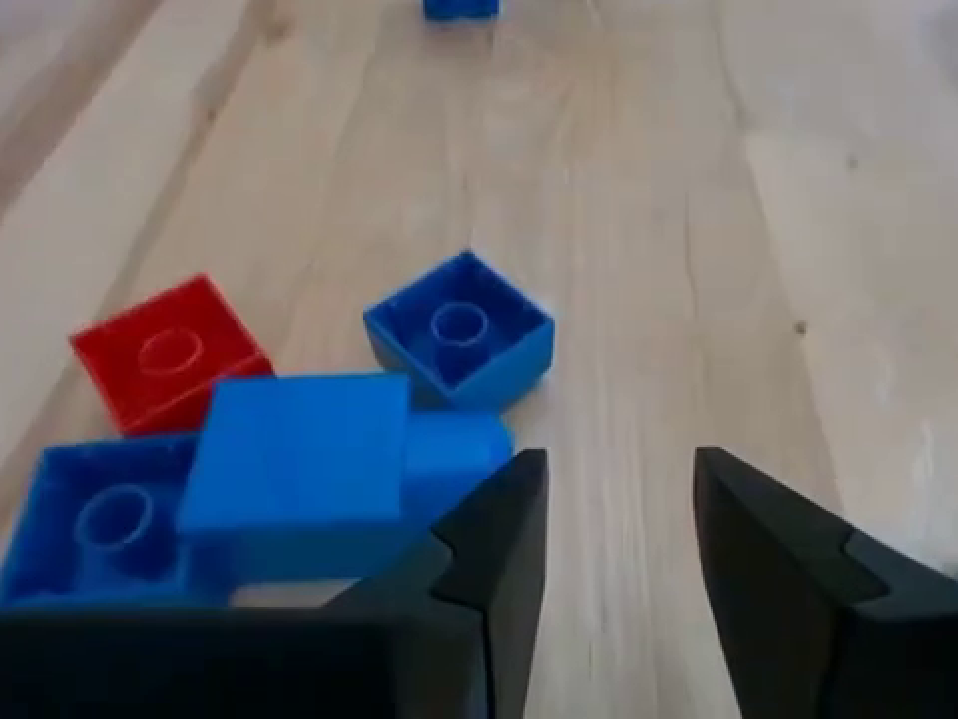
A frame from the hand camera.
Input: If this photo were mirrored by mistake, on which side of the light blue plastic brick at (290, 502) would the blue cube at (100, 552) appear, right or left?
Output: right
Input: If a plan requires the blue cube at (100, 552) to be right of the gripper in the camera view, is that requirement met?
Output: no
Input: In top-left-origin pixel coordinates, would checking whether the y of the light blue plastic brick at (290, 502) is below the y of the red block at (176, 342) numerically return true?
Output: no
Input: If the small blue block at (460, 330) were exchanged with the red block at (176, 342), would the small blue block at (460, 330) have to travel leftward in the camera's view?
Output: yes
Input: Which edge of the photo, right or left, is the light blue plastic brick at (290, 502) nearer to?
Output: left
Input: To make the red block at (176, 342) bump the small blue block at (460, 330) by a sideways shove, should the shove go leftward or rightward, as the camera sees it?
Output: rightward
